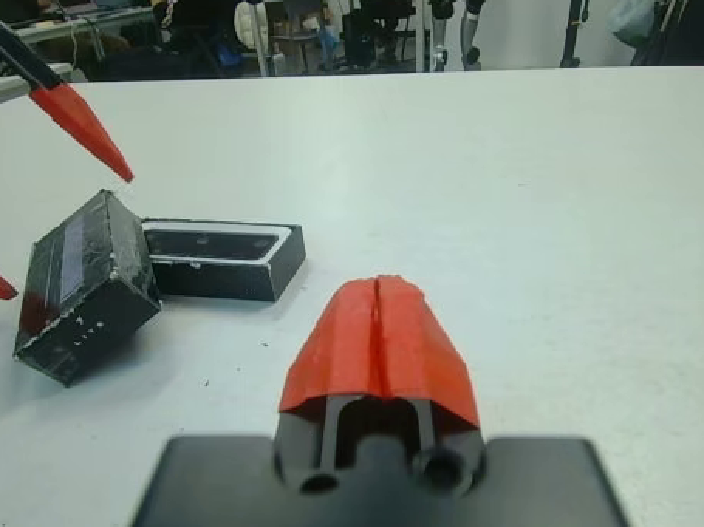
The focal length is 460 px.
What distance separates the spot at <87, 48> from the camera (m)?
Close to 2.87 meters.
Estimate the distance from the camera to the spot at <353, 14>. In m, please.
3.67 meters or so.
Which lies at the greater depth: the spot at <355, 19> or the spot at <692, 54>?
I'd go with the spot at <355, 19>.
